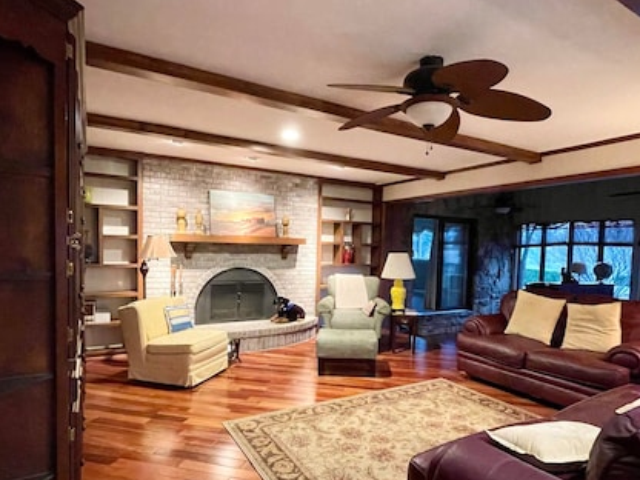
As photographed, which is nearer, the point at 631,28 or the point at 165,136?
the point at 631,28

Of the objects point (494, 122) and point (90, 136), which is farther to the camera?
point (90, 136)

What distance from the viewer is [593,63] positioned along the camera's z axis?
2.43 m

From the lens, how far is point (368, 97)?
3.08 metres

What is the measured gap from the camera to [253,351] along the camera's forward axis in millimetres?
5170

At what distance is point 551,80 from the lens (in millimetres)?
2674

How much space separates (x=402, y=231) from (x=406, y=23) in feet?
17.0

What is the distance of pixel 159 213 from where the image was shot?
5.20m

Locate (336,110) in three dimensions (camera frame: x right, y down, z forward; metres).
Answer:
(0.13, -0.95, 3.22)

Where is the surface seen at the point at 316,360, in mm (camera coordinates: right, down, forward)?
(-36, 1386, 4716)

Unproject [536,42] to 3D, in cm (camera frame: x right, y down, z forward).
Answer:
(111, -100, 220)

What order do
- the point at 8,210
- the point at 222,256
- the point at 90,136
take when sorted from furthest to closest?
the point at 222,256 > the point at 90,136 > the point at 8,210

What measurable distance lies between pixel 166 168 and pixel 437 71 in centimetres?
407

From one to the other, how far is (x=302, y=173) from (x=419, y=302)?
3.43 m

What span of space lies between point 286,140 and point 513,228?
557 centimetres

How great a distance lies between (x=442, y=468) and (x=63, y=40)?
1.99m

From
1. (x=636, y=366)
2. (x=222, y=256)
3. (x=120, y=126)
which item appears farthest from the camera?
(x=222, y=256)

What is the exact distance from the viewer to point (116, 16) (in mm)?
2127

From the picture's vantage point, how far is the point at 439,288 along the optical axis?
7.68m

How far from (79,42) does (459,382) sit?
3.94 meters

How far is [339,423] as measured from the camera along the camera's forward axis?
3017mm

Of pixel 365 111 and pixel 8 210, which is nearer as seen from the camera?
pixel 8 210

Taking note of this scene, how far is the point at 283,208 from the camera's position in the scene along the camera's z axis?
6.04 m
